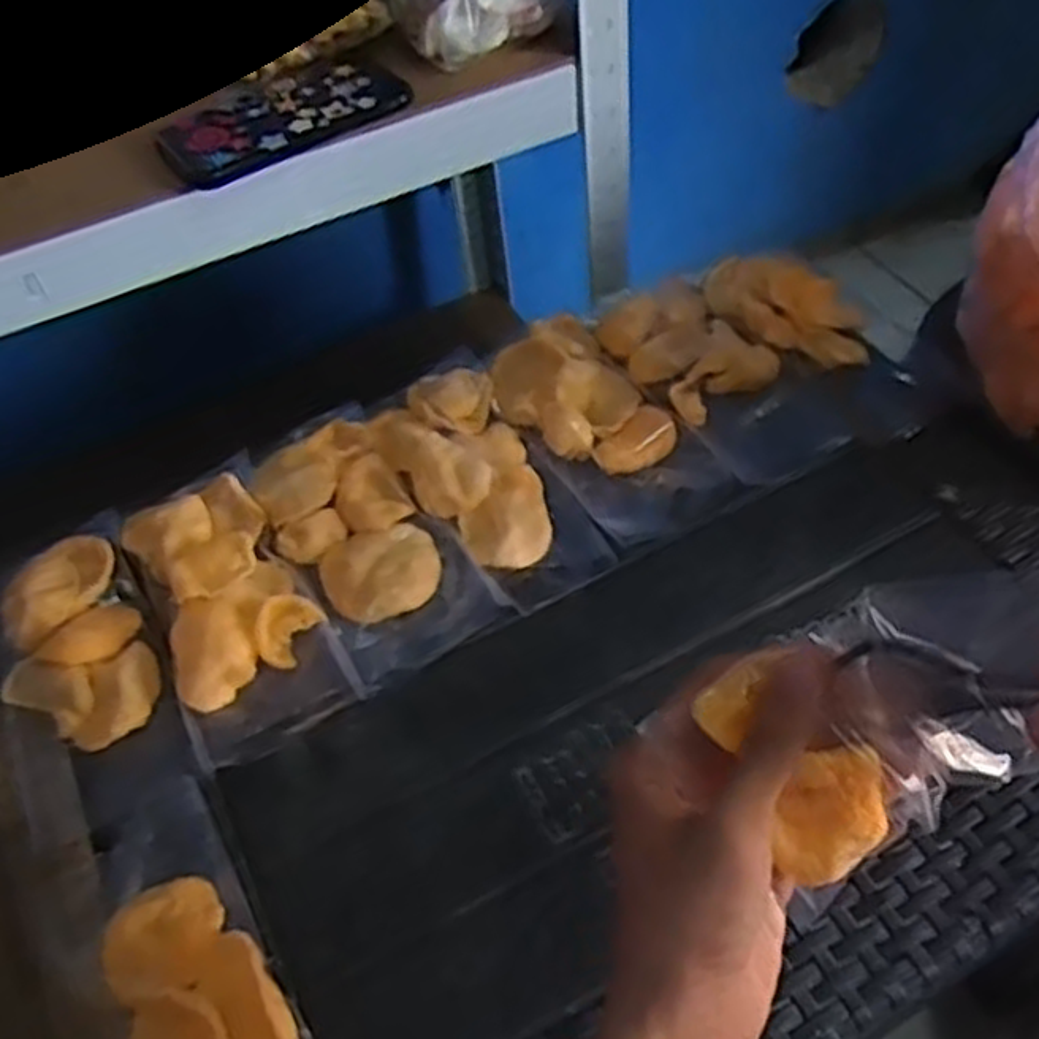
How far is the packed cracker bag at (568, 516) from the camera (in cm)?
63.3
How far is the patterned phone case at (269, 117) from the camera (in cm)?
64.4
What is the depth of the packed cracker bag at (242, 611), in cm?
58.7
